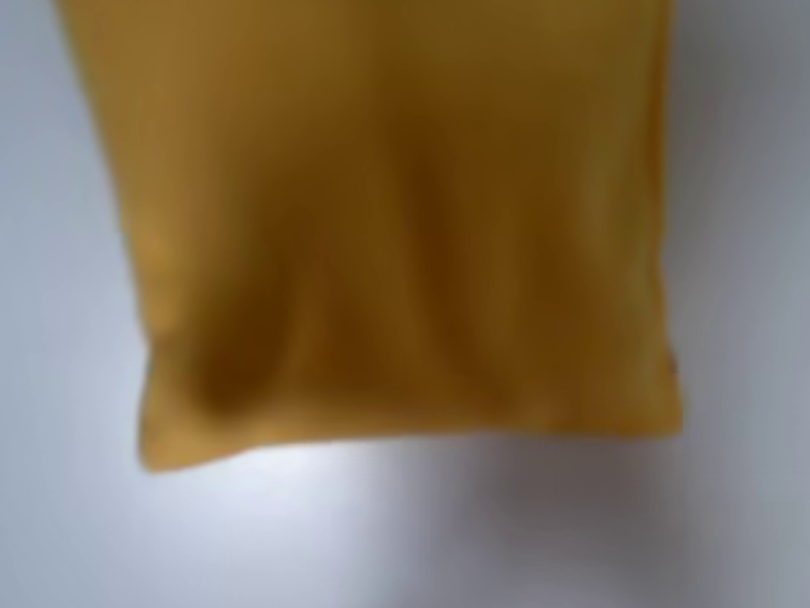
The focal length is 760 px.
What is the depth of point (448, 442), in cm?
16.0
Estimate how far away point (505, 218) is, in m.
0.133
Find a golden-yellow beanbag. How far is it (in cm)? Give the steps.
Position in the image: (369, 58)
Endpoints: (107, 157), (661, 121)
Apparent size = √((661 − 107)² + (157 − 121)²) = 555 px
Real size ≈ 9.6 cm
Depth = focal length × real size ÷ apparent size = 760 × 9.6 ÷ 555 = 13.1 cm
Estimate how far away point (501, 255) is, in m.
0.135
